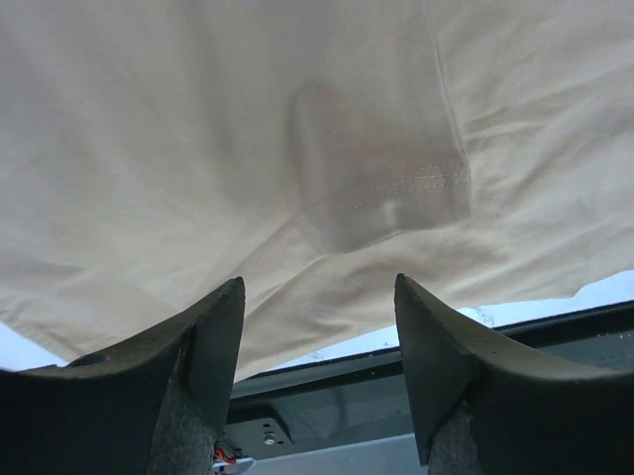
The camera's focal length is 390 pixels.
> How far forward until the jaws are level with the tan cloth at (315, 150)? No need to be exact.
5 cm
